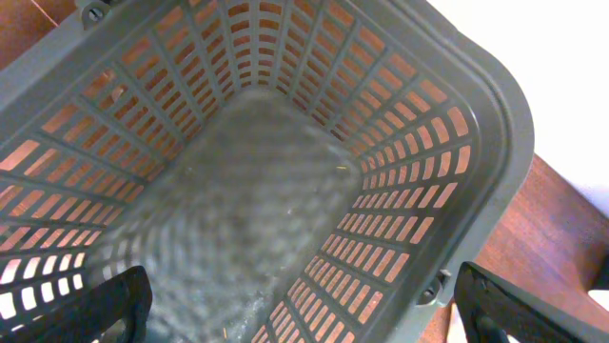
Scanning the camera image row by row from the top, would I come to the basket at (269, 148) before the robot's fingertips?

Yes.

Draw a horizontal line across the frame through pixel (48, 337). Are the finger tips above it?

Yes.

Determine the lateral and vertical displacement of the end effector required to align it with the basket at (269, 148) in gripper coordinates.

Left 5.3 cm; down 9.4 cm.

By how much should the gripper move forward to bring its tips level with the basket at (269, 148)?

34.8 cm.

